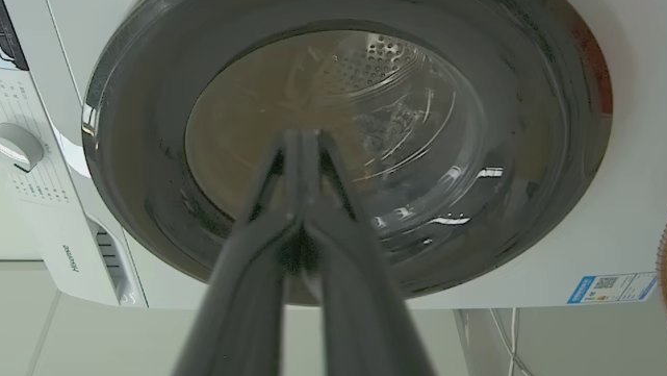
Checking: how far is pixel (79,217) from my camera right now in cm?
57.8cm.
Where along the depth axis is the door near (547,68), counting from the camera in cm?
42.3cm.
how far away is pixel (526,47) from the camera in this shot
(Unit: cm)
40.9cm.
